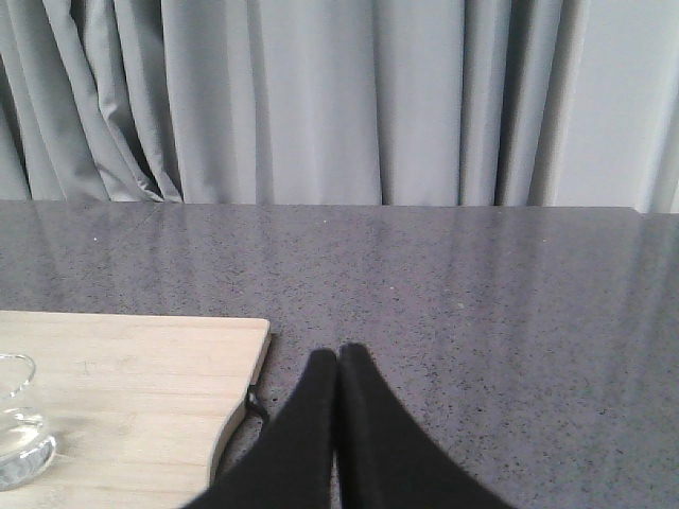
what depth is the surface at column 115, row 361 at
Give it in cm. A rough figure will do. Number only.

40

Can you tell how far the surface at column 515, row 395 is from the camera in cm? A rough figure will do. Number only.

39

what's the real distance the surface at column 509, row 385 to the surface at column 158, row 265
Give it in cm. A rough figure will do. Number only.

39

